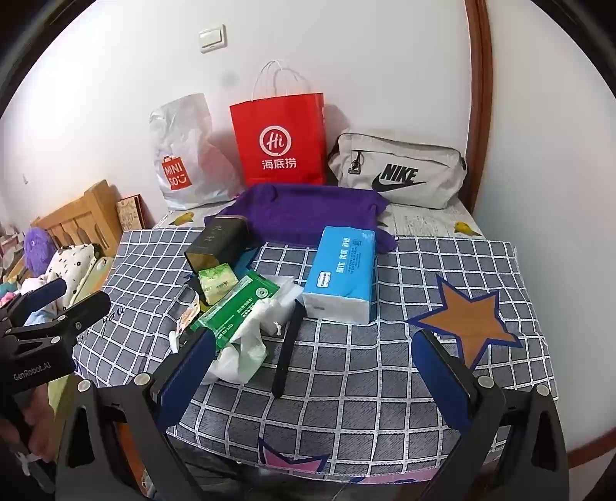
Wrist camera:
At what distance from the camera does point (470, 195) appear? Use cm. About 66.2 centimetres
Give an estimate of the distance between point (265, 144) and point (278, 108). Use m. About 0.106 metres
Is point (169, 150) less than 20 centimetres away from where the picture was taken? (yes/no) No
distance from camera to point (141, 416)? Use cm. About 4.4 centimetres
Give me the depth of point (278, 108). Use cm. About 49.3 centimetres
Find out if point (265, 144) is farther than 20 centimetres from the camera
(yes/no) Yes
